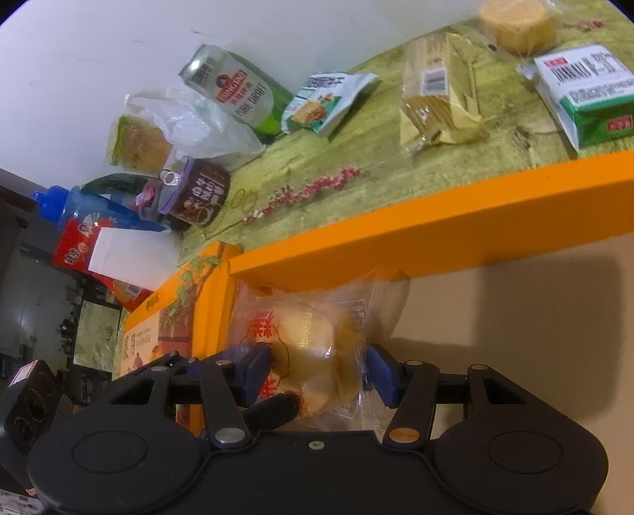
Between the surface at (480, 408) and the surface at (89, 153), which is nearer the lens?

The surface at (480, 408), it seems.

Please tell me the depth of the surface at (86, 157) as seen from the camera. Roughly is fine.

Maybe 48 centimetres.

Tell me the distance from the camera to the surface at (399, 424). Roughly is fine.

6 centimetres from the camera.

The surface at (179, 64) — depth? Roughly is fine.

30 centimetres from the camera.

Estimate the camera's range to the surface at (505, 241). Roughly is fine.

Depth: 13 centimetres.

Checking: how far is the surface at (217, 34) from my camera right now? Roughly is fine.

Around 26 centimetres.

